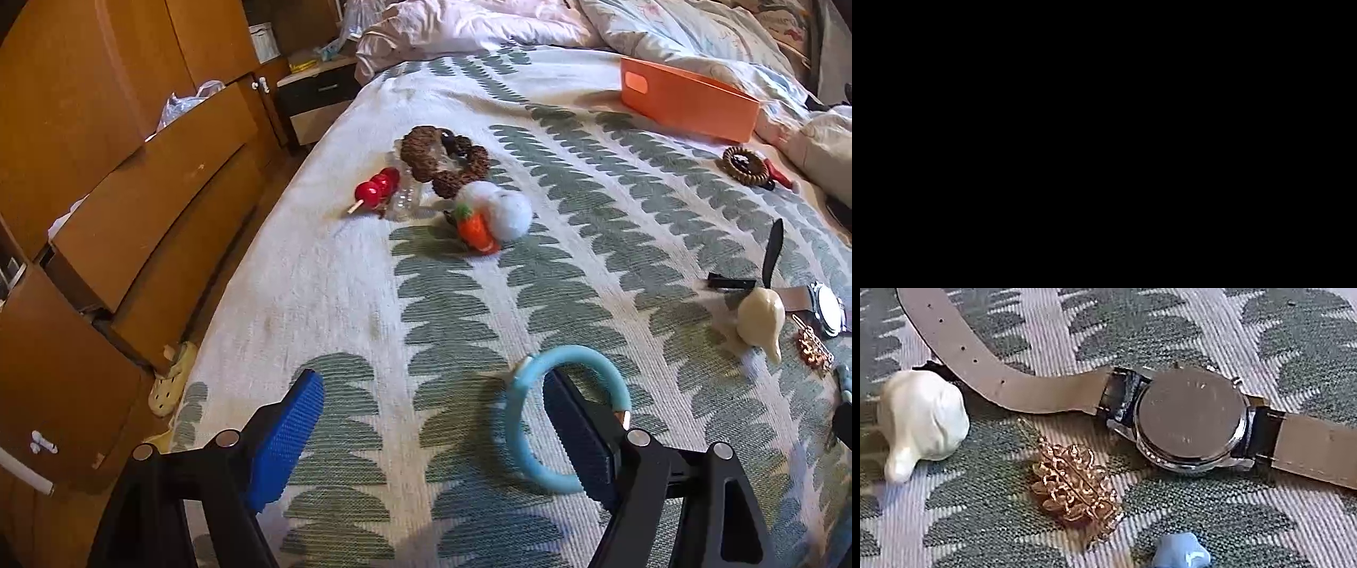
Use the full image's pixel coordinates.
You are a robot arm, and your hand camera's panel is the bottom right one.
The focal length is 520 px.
How wide is the gold leaf brooch located at 1073,493, so I know how far to open the claw? I need it in cm. No need to be exact. Just the number. Answer: 2
